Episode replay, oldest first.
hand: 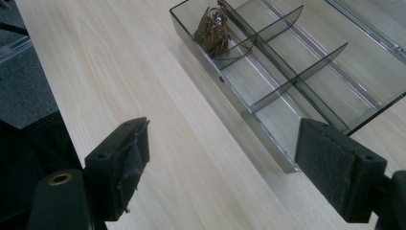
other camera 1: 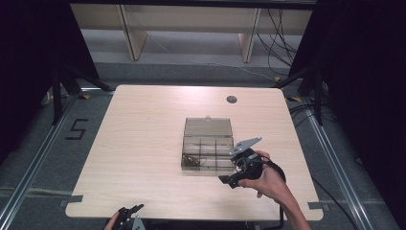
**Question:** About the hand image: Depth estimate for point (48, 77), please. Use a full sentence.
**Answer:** From where the picture was taken, point (48, 77) is about 0.243 m away.

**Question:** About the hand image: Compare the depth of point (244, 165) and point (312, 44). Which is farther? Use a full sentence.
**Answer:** Of point (244, 165) and point (312, 44), the one with the larger depth is point (312, 44).

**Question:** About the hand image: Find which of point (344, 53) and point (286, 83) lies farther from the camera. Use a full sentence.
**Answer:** Given point (344, 53) and point (286, 83), the farther one from the lens is point (344, 53).

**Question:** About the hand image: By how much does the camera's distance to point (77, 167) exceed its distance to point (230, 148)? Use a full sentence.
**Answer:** Along the optical axis, point (77, 167) is offset behind point (230, 148) by 0.103 m.

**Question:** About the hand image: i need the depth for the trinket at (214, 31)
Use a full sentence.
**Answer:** From the lens, the trinket at (214, 31) is about 0.207 m away.

